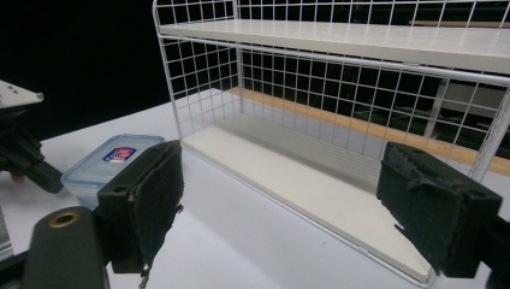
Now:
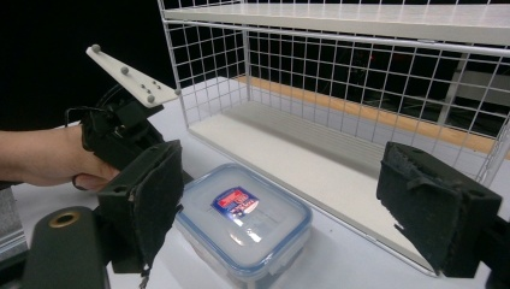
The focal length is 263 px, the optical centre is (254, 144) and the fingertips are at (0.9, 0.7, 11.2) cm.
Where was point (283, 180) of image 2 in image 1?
[275, 192]
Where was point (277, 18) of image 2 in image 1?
[269, 37]
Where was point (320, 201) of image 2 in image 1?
[312, 213]
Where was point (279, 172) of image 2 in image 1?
[272, 184]
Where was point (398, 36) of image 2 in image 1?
[385, 59]
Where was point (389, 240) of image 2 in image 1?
[380, 252]
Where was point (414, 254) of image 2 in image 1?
[404, 265]
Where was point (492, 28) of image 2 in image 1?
[470, 54]
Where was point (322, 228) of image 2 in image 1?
[314, 240]
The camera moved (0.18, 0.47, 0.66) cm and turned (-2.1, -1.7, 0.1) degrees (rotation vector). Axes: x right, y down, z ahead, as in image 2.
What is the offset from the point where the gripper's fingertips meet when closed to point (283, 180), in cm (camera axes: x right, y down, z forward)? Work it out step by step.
Match in image 1: (275, 192)
Lens distortion: small
Corrected for the turn = (275, 192) rotated by (2.1, 1.7, -0.1) degrees = (283, 182)
Shift in y = 182 - 180 = 2 px, too small to triangulate
Depth ≈ 32.7 cm
Right of the camera = (x - centre x) * depth / focal length = (283 - 254) * 32.7 / 263 = 3.6 cm
Down from the camera = (y - centre y) * depth / focal length = (180 - 144) * 32.7 / 263 = 4.5 cm
Offset = (right, down, depth) - fingertips = (3.6, 4.5, 32.7) - (0.9, 0.7, 11.2) = (2.7, 3.8, 21.5) cm
Between the fingers? no
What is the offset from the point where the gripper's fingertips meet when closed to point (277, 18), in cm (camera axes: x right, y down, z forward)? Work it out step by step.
Match in image 1: (269, 37)
Lens distortion: small
Corrected for the turn = (269, 37) rotated by (2.1, 1.7, -0.1) degrees = (277, 25)
Shift in y = 25 - 18 = 7 px, too small to triangulate
Depth ≈ 25.5 cm
Right of the camera = (x - centre x) * depth / focal length = (277 - 254) * 25.5 / 263 = 2.2 cm
Down from the camera = (y - centre y) * depth / focal length = (18 - 144) * 25.5 / 263 = -12.2 cm
Offset = (right, down, depth) - fingertips = (2.2, -12.2, 25.5) - (0.9, 0.7, 11.2) = (1.3, -12.9, 14.3) cm
Between the fingers? no
